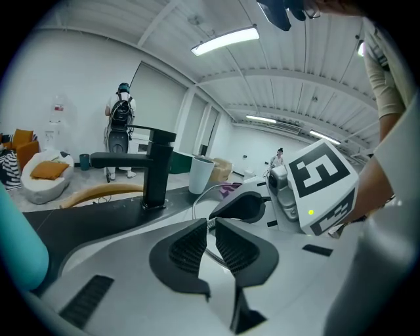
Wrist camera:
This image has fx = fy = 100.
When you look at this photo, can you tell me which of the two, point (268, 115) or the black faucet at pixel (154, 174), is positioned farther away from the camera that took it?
Point (268, 115) is more distant.
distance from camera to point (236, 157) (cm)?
The camera is 516.9 cm from point (236, 157).
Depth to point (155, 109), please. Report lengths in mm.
Depth: 2233 mm.
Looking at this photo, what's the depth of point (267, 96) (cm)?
That's 233.2 cm.
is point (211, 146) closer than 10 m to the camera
yes
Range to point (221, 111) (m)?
I'd say 4.083 m.
